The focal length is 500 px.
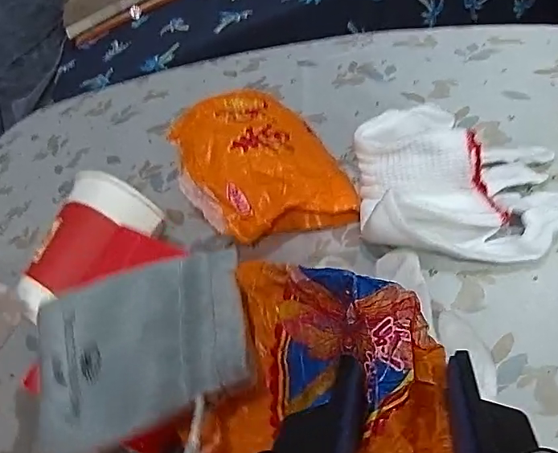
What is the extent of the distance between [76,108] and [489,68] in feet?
1.251

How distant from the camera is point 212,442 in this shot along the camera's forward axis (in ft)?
0.467

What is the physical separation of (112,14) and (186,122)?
18.73 inches

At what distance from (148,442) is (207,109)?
0.210 metres

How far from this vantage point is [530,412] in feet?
0.517

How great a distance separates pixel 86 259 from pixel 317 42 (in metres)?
0.259

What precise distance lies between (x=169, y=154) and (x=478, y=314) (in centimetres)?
23.8

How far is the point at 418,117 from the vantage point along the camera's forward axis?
9.75 inches

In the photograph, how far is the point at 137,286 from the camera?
0.584ft

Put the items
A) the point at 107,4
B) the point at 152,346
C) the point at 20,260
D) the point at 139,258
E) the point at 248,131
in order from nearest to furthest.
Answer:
the point at 152,346
the point at 139,258
the point at 248,131
the point at 20,260
the point at 107,4

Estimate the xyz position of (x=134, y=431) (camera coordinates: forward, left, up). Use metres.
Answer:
(0.149, 0.050, -0.065)

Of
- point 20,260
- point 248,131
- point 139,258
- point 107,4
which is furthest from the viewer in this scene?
point 107,4

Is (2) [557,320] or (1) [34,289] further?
(1) [34,289]

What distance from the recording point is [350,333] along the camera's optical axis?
13.9cm

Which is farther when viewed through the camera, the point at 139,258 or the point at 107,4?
the point at 107,4

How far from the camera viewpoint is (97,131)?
41.1 centimetres

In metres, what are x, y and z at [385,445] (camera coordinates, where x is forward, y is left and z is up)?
(0.115, -0.025, -0.055)

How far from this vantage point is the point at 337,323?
0.146m

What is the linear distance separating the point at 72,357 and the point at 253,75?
279 millimetres

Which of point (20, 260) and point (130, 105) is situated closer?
point (20, 260)

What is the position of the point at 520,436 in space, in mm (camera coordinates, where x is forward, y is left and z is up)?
(77, -42, -39)

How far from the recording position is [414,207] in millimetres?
212

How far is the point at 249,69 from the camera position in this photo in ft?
1.292
